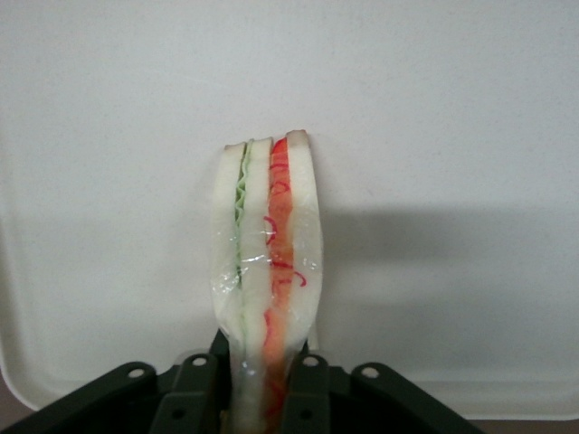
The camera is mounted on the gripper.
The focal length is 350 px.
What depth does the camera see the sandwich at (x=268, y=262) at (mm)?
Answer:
About 143 millimeters
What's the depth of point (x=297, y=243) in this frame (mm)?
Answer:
About 148 millimeters
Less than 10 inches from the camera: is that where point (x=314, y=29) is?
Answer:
Yes
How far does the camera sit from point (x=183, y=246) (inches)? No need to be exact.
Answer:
About 8 inches
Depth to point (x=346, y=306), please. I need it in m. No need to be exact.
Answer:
About 0.21 meters
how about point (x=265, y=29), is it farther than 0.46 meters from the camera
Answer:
No
